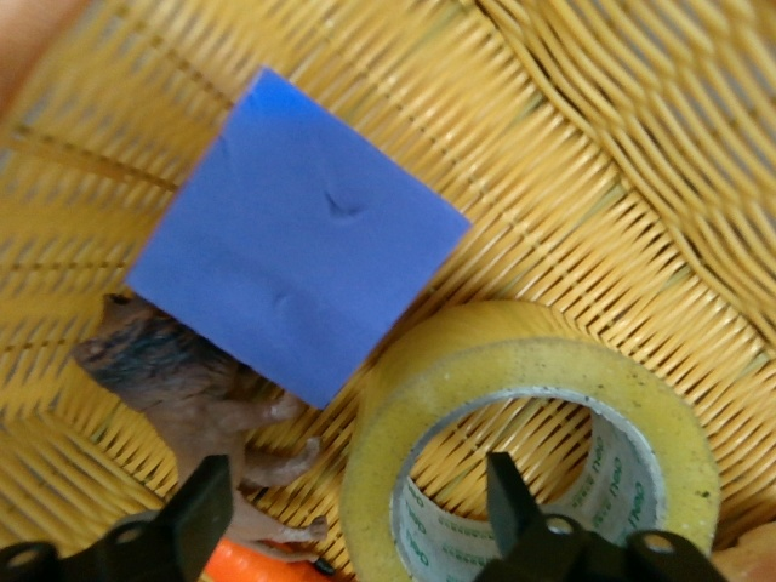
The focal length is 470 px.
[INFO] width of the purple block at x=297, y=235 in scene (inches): 2.2
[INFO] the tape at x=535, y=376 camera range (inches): 4.8
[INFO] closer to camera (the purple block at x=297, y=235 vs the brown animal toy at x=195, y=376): purple block
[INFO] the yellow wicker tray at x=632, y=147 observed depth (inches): 5.5
